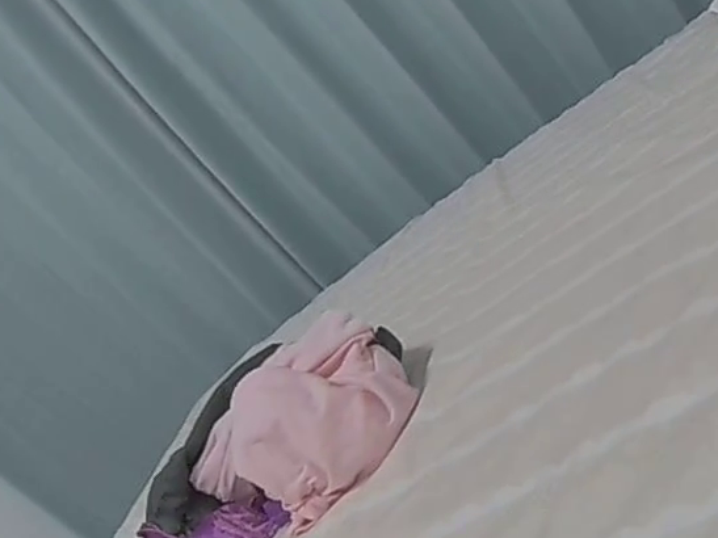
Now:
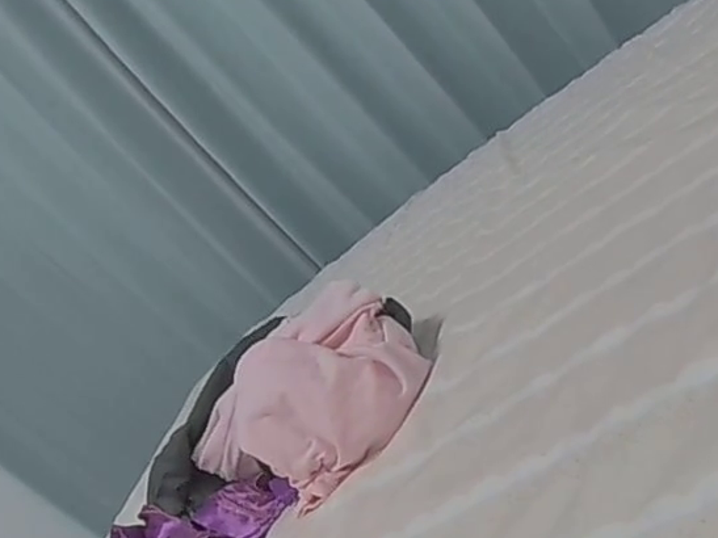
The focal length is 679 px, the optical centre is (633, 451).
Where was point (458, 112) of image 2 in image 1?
[457, 136]
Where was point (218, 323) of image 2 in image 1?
[216, 336]
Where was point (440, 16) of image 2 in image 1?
[439, 43]
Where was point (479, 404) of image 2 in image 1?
[462, 434]
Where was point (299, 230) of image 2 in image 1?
[299, 248]
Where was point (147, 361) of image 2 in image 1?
[148, 377]
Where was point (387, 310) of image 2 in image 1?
[379, 340]
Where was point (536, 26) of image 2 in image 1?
[533, 53]
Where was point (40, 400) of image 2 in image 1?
[41, 414]
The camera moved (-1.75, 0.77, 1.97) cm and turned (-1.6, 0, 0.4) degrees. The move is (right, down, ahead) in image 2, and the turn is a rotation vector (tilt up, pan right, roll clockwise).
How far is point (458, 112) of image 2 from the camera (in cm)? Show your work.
Match in image 1: (457, 136)
Lens distortion: too large to triangulate
Estimated depth ~ 144.5 cm
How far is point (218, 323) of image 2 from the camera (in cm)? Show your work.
Match in image 1: (216, 336)
Lens distortion: too large to triangulate
Estimated depth ~ 172.7 cm
